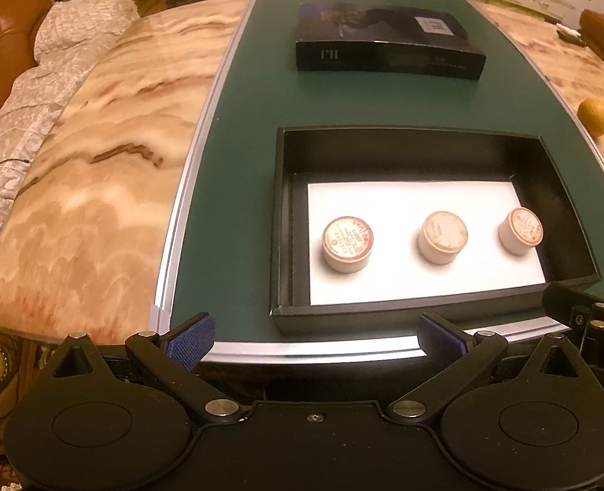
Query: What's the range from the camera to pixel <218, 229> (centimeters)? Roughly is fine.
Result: 28 centimeters.
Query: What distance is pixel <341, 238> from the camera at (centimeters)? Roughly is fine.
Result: 24 centimeters.
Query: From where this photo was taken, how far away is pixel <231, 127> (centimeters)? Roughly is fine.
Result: 35 centimeters.
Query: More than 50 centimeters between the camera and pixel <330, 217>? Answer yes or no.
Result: No.
